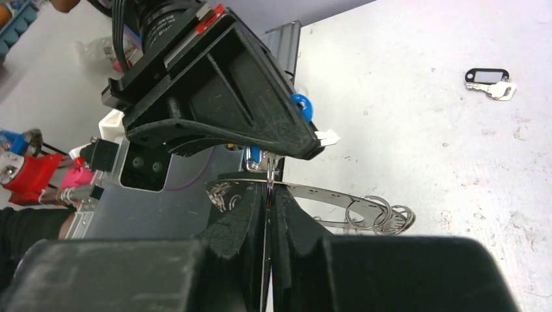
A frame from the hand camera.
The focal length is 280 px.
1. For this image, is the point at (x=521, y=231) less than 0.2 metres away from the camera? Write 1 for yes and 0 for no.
0
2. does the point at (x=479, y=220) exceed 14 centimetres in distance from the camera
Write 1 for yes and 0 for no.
1
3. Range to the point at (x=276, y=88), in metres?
Approx. 0.145 metres
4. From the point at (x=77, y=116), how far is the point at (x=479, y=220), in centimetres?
Approx. 242.4 centimetres
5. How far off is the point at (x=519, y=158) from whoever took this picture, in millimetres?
Approx. 323 millimetres
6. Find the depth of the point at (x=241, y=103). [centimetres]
Approx. 15.4 centimetres
